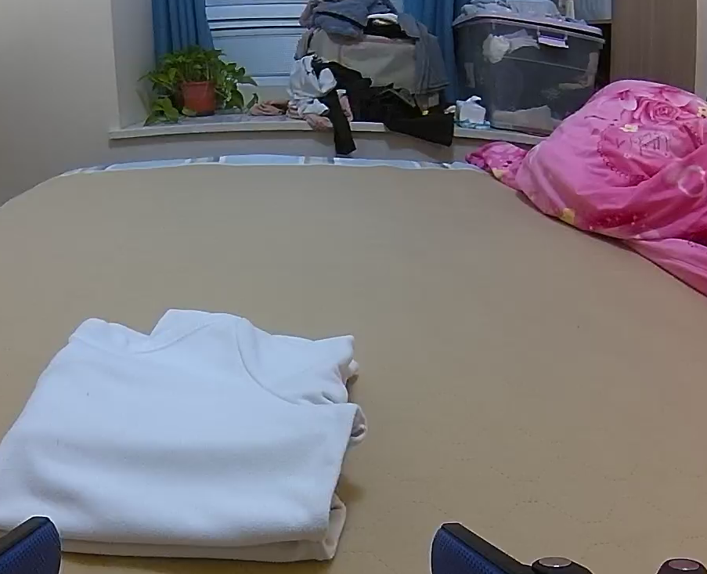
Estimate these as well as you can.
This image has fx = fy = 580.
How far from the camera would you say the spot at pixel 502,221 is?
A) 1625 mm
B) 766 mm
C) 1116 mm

C)

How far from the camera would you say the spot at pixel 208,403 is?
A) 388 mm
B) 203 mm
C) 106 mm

A)

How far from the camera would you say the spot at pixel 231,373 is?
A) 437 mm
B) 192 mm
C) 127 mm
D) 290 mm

A)

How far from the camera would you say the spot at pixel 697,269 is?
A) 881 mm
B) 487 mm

A)

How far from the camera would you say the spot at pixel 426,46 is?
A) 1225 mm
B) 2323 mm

B)

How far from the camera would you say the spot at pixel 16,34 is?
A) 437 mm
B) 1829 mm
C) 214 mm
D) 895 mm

B)

